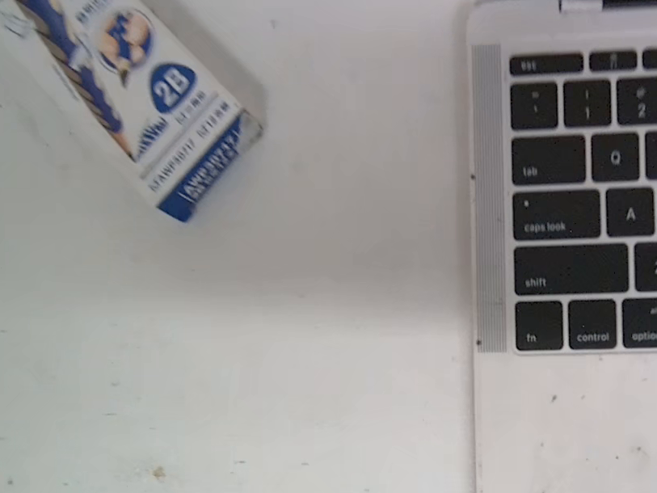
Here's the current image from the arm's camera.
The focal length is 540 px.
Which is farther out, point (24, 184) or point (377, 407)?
point (24, 184)
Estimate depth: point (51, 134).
roughly 26.1 cm
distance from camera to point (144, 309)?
roughly 23.8 cm
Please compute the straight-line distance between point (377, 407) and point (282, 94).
roughly 12.0 cm
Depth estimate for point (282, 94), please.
roughly 23.3 cm
